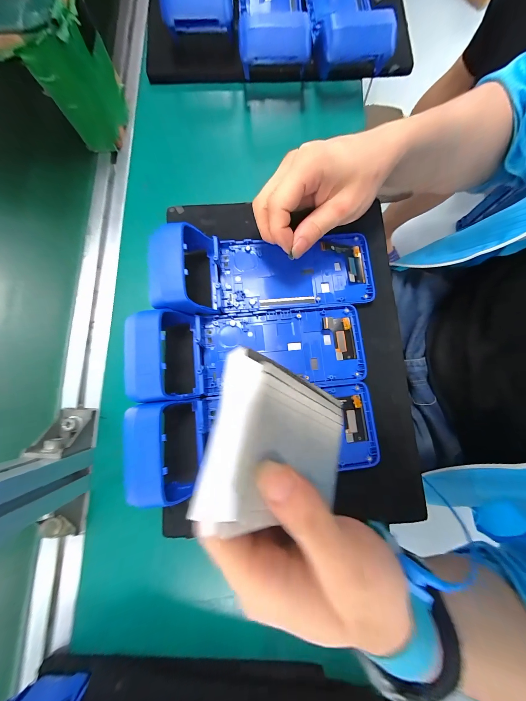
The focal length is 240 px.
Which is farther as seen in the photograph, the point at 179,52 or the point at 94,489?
the point at 179,52

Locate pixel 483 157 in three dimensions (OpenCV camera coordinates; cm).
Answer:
(23.2, -20.4, 25.3)

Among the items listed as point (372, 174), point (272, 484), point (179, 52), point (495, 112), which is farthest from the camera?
point (179, 52)

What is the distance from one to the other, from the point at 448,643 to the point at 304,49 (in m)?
0.540

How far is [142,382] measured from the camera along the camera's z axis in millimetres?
203

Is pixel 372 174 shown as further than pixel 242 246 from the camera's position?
No

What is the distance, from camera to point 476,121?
0.226 meters

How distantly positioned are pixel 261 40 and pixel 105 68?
0.583ft

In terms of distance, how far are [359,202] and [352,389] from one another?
16.9 cm

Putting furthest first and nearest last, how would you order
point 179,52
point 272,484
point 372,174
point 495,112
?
point 179,52, point 495,112, point 372,174, point 272,484

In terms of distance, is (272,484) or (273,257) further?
(273,257)

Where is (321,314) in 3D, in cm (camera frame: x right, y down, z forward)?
(6.1, -3.8, 25.2)

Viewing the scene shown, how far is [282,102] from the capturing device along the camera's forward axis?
1.027 feet

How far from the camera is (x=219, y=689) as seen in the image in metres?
0.201

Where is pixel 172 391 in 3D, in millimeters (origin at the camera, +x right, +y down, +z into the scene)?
(-91, 42, 241)

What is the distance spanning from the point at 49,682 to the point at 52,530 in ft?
0.373

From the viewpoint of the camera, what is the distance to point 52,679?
202mm

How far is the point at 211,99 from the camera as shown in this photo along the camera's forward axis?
319 millimetres

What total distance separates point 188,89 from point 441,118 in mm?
309

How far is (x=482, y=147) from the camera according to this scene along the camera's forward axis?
0.243m

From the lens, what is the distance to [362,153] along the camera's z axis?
0.635 ft

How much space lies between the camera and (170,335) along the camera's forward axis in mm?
253

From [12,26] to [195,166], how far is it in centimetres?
18.5
